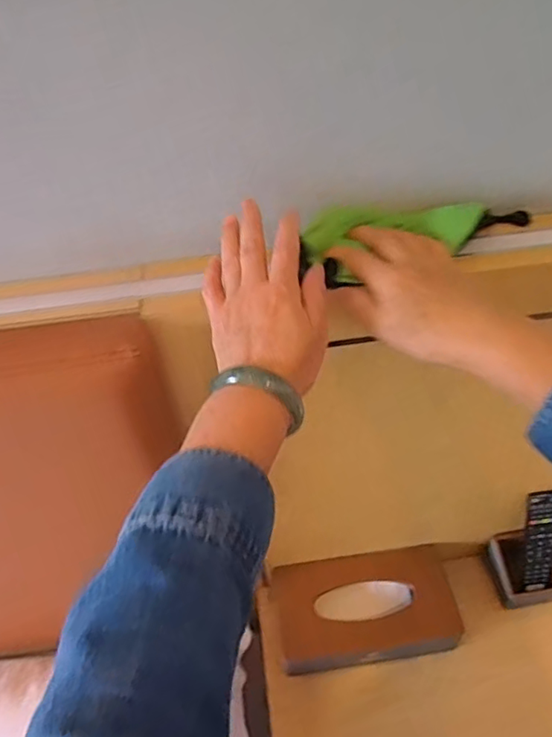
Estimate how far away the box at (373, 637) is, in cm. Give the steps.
Endpoints: (278, 622), (454, 595)
Actual size ≈ 24.8 cm
Size in the image = √((454 − 278)² + (622 − 595)²) = 178 px
Focal length ≈ 570 px
Distance = focal length × actual size / size in the image = 570 × 24.8 / 178 = 79.4 cm
